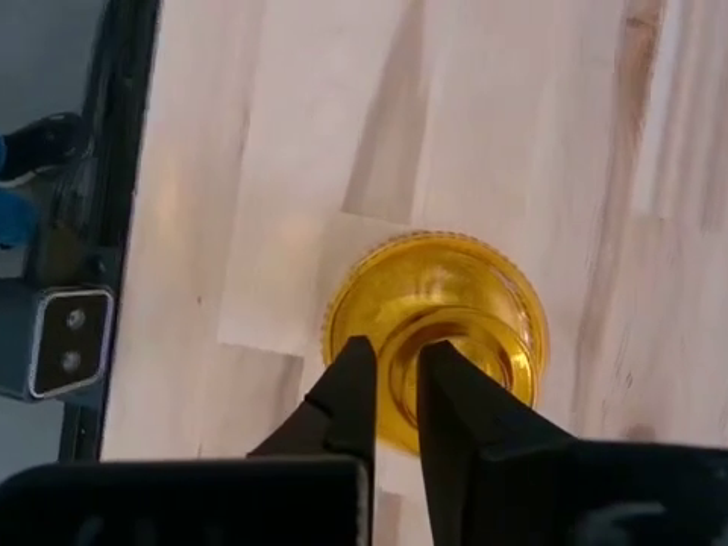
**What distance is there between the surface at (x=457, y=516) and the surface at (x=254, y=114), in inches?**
8.0

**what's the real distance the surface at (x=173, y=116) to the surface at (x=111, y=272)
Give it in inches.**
3.2

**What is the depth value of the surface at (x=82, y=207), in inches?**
8.7

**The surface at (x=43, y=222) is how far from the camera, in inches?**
7.9

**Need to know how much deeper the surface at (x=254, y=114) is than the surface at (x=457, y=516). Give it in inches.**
6.1

